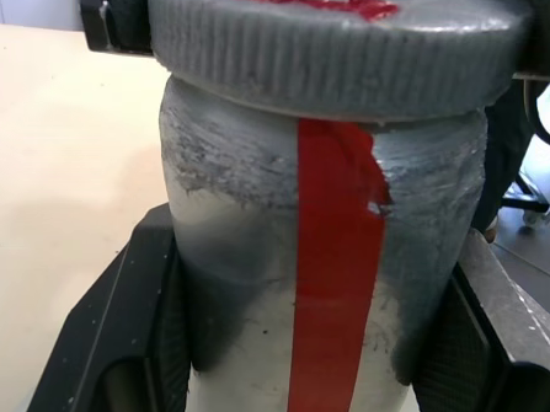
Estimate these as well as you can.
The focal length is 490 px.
Measure the straight-line distance from the point at (174, 408) to the jar at (321, 292).
Answer:
2.9 cm
What's the range from the camera to the point at (174, 408)?
Answer:
7.0 cm
From where this photo was taken, how far away is the jar at (321, 292)?
Answer:
6.1 cm
What's the depth of the point at (270, 274) in this frame?
Answer:
6.1 cm
Looking at this photo, what's the depth of the point at (181, 342)?
Answer:
7.3 cm
How far off is the point at (510, 63) from whoever took this picture?
Answer:
5.7 cm
Let me know the depth of the point at (217, 300).
Answer:
6.7 cm
Work out how far the point at (187, 107) is from the point at (510, 63).
Answer:
3.9 cm
